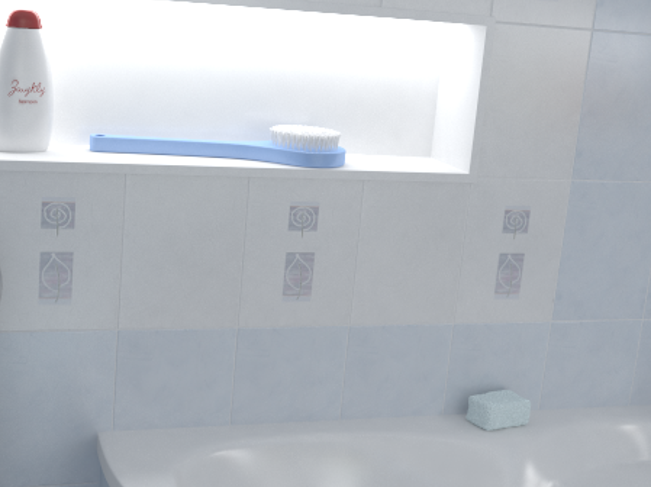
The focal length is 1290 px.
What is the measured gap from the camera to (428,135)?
2.96 metres

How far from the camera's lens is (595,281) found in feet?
9.79

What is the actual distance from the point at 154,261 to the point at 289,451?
19.6 inches

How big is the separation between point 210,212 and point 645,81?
1.04 meters

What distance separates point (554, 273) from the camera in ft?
9.64

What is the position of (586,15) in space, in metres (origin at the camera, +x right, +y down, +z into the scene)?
(0.57, -0.50, 2.81)

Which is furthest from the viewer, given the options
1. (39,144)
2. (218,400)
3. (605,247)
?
(605,247)

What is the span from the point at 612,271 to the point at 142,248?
112cm

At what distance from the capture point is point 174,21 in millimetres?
2689

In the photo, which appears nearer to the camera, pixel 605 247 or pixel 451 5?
pixel 451 5

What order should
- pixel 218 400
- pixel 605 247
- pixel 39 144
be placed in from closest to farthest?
1. pixel 39 144
2. pixel 218 400
3. pixel 605 247

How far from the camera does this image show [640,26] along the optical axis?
2.86 metres

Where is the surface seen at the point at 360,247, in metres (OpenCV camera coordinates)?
(0.07, 0.01, 2.75)

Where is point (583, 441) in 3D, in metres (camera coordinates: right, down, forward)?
(0.59, 0.46, 2.93)

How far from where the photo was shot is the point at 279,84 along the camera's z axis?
2.80 m

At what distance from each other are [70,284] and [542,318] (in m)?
1.09

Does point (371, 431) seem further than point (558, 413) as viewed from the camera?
No

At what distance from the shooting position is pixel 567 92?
2835 millimetres

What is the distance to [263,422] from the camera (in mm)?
2769

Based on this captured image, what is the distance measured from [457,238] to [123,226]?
0.74 meters

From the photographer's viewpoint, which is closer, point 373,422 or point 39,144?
point 39,144

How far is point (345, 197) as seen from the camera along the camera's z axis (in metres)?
2.71

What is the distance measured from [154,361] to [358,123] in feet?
2.32
